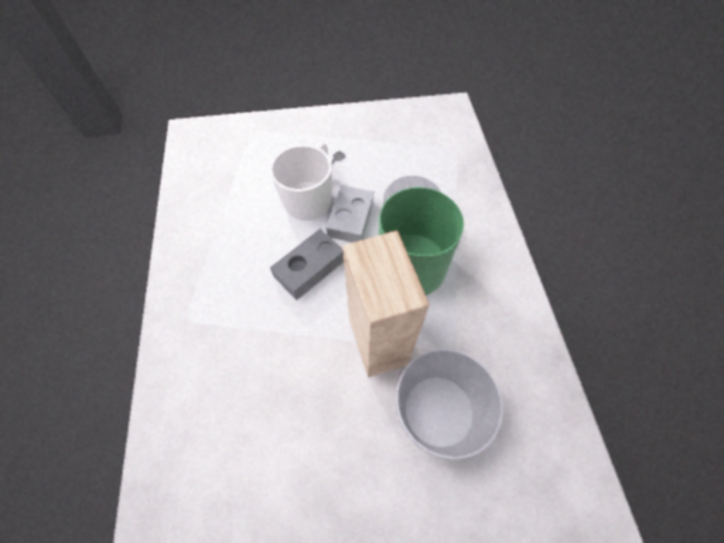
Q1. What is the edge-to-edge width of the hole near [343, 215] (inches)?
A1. 1 inch

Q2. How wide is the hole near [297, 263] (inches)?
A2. 1 inch

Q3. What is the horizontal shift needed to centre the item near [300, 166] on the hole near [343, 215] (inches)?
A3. 3 inches

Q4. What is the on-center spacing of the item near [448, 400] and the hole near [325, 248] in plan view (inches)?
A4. 10 inches

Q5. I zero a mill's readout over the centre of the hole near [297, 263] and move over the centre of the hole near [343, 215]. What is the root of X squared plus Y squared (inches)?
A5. 4 inches

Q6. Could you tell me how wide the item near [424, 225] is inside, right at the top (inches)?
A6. 4 inches

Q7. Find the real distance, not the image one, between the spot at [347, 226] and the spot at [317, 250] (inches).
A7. 2 inches

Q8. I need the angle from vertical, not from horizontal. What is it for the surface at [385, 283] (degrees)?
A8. 90°

